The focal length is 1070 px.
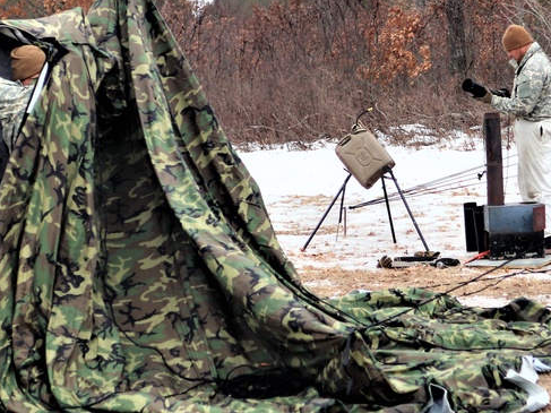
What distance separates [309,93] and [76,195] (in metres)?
17.9

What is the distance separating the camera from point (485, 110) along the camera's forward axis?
20888 millimetres

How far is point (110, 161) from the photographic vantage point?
20.9 feet

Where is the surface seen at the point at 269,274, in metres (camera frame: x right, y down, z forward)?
(-0.03, 0.39, 6.08)

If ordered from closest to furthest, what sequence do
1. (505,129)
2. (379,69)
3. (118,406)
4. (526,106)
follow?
(118,406), (526,106), (505,129), (379,69)

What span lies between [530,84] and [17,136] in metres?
5.86

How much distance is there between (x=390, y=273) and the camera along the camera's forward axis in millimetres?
9841

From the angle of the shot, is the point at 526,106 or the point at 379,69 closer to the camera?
the point at 526,106

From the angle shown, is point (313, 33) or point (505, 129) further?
point (313, 33)

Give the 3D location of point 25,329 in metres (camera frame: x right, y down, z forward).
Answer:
(-1.32, 0.65, 5.79)

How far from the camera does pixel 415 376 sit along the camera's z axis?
5839mm

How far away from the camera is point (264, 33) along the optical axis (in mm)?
27845

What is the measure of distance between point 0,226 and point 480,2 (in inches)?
858

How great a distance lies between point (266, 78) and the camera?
2506 cm

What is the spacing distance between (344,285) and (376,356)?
3.06 meters

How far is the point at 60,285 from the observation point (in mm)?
5922

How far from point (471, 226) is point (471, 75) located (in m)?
15.2

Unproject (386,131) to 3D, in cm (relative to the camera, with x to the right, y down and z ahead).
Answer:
(231, -155, 2211)

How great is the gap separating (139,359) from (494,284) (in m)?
3.93

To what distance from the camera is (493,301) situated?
833 cm

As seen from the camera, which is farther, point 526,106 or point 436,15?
point 436,15

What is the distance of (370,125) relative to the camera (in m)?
22.5

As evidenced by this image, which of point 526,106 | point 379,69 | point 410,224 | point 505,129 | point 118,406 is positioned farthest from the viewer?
point 379,69
